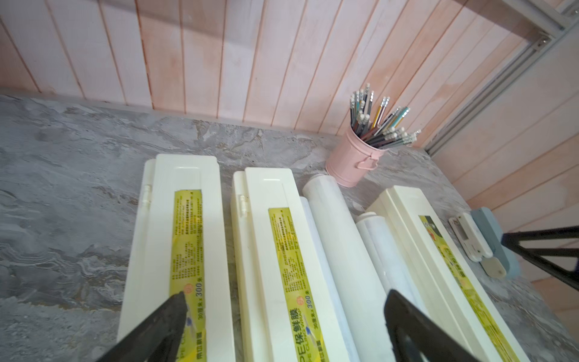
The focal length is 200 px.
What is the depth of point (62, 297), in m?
0.221
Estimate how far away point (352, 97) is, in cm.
37.5
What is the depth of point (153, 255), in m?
0.193
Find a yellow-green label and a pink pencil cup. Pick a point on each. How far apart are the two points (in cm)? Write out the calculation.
Yellow-green label: pixel (308, 340), depth ≈ 19.1 cm
Pink pencil cup: pixel (352, 159), depth ≈ 42.0 cm
Offset in the image plane ≈ 22.2 cm
Depth offset = 42.0 − 19.1 = 22.9 cm
Distance = √(offset in the image plane² + depth offset²) = √(22.2² + 22.9²) = 31.9 cm
